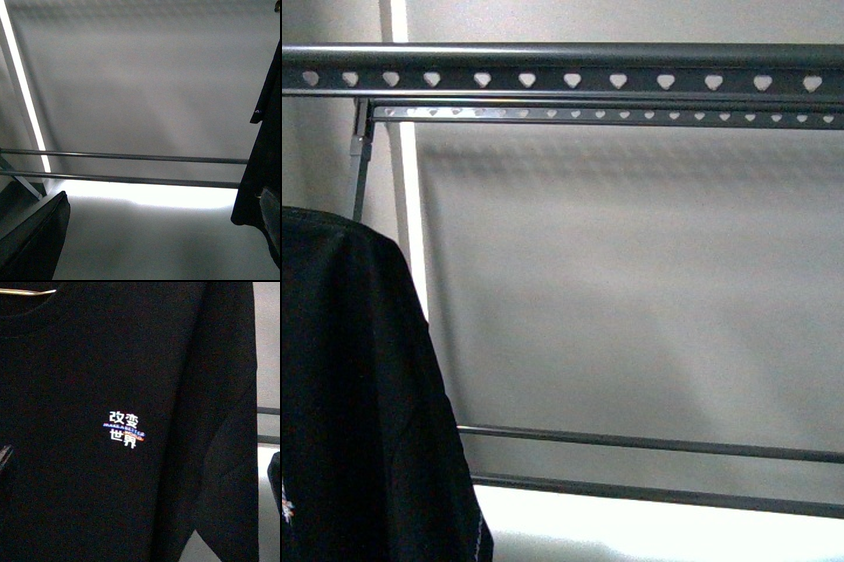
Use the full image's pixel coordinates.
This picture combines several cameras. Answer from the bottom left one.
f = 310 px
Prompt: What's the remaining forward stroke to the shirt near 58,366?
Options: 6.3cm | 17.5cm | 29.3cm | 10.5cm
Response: 17.5cm

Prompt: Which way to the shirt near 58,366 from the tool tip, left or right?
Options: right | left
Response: left

